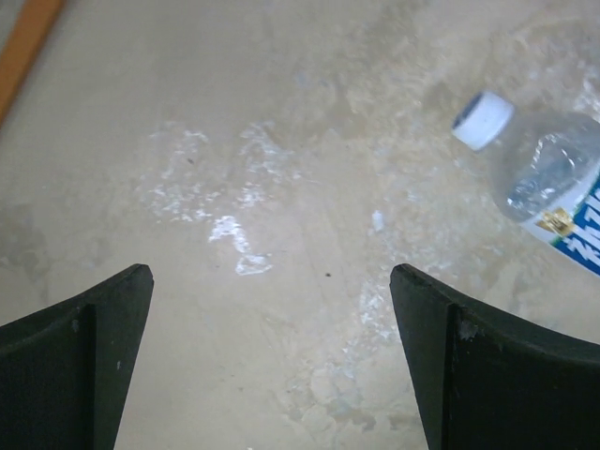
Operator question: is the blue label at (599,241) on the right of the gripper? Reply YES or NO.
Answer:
YES
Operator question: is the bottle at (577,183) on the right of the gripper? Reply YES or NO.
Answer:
YES
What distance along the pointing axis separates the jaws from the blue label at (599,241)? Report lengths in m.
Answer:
Approx. 0.046 m.
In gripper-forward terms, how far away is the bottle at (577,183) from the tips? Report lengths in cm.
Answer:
The bottle at (577,183): 6.5 cm.
